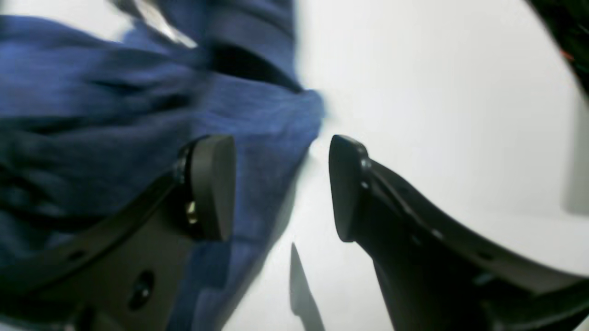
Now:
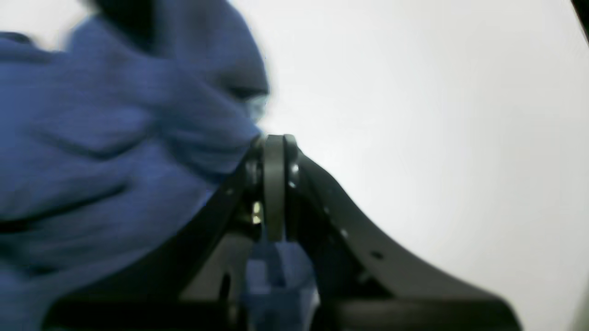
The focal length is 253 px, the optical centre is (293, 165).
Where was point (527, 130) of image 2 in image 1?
[456, 56]
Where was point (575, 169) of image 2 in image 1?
[502, 78]
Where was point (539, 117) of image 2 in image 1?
[463, 48]
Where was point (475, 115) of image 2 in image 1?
[413, 50]
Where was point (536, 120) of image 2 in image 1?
[460, 50]
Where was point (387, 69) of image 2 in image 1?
[339, 26]
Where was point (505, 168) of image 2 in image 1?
[446, 80]
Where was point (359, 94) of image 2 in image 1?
[322, 42]
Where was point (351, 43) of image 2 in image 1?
[310, 14]
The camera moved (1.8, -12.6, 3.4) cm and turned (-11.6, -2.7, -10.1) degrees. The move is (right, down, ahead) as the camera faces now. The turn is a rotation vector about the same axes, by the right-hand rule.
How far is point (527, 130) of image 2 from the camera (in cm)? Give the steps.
Same point in image 1: (456, 56)
Lens distortion: small
Corrected for the turn = (456, 56) rotated by (11.6, 2.7, 10.1) degrees = (517, 21)
Shift in y = 21 - 130 = -109 px
Pixels from centre = 21 - 165 = -144 px
Depth = (focal length × move down - pixels from centre × move ahead) / shift = (253 × (-12.6) - (-144) × 3.4) / (-109) = (-3187.8 - (-489.6)) / (-109) = -2698.2 / (-109) = 24.8 cm
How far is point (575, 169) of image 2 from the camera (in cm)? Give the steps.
Same point in image 1: (502, 78)
Lens distortion: too large to triangulate
Depth by eye ≈ 24.7 cm
